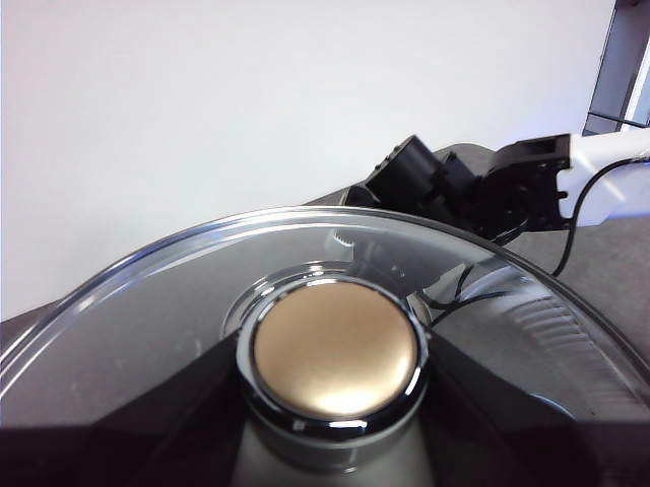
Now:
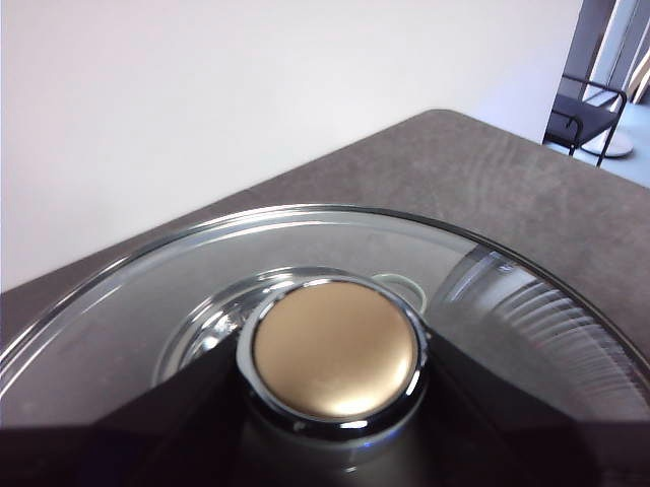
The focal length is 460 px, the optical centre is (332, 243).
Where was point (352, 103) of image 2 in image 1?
[383, 138]
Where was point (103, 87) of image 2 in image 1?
[184, 125]
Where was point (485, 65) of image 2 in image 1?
[507, 105]
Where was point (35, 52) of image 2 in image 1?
[138, 98]
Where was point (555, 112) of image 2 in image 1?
hidden
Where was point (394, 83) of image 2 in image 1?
[421, 121]
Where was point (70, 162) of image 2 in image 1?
[156, 182]
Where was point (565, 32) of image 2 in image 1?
[586, 75]
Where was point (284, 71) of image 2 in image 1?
[325, 112]
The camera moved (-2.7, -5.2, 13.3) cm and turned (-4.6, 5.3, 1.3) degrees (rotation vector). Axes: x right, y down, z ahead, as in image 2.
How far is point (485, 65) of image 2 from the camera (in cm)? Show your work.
Match in image 1: (507, 105)
Lens distortion: small
Corrected for the turn = (507, 105) rotated by (4.6, -5.3, -1.3) degrees = (460, 65)
Parallax in x = 460 - 485 = -25 px
Pixels from centre = 460 - 332 = 128 px
Depth = (focal length * move right - pixels from centre * move ahead) / parallax = (460 * (-2.7) - 128 * 13.3) / (-25) = (-1242 - 1702.4) / (-25) = -2944.4 / (-25) = 117.8 cm
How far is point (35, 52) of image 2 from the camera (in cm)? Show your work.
Match in image 1: (138, 98)
Lens distortion: small
Corrected for the turn = (138, 98) rotated by (4.6, -5.3, -1.3) degrees = (75, 54)
Parallax in x = 75 - 35 = 40 px
Pixels from centre = 75 - 332 = -257 px
Depth = (focal length * move right - pixels from centre * move ahead) / parallax = (460 * (-2.7) - (-257) * 13.3) / 40 = (-1242 - (-3418.1)) / 40 = 2176.1 / 40 = 54.4 cm
